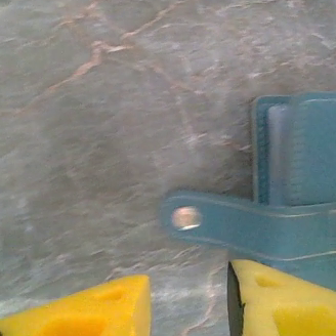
How far am I from the small metal snap at <186, 216>, measured at the fingertips, in millimeters?
73 mm

